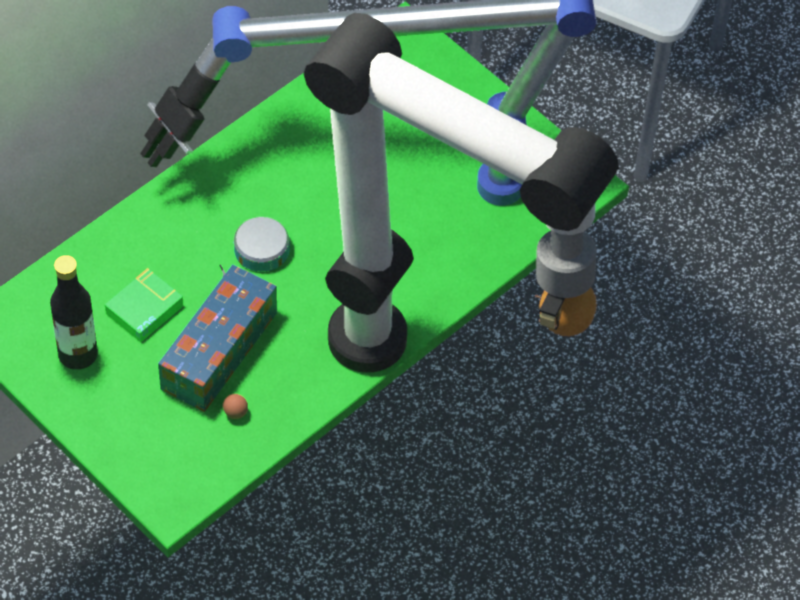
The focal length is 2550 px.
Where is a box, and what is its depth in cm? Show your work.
Position in the image: (144, 305)
Edge pixels: (120, 325), (167, 284)
Apparent span = √((167 − 120)² + (325 − 284)²) = 62 px
True span ≈ 9.6 cm
Distance = focal length × true span / apparent span = 2550 × 9.6 / 62 = 394.8 cm
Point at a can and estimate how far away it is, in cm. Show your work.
Position in the image: (261, 244)
Edge pixels: (234, 244), (288, 244)
Apparent span = 288 − 234 = 54 px
True span ≈ 8.2 cm
Distance = focal length × true span / apparent span = 2550 × 8.2 / 54 = 387.2 cm
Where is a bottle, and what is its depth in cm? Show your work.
Position in the image: (72, 318)
Edge pixels: (52, 315), (92, 309)
Apparent span = √((92 − 52)² + (315 − 309)²) = 40 px
True span ≈ 5.7 cm
Distance = focal length × true span / apparent span = 2550 × 5.7 / 40 = 363.4 cm
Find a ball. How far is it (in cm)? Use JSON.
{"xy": [235, 406], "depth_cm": 371.1}
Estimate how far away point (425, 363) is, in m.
4.809
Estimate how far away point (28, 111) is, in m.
3.977
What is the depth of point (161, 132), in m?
3.847
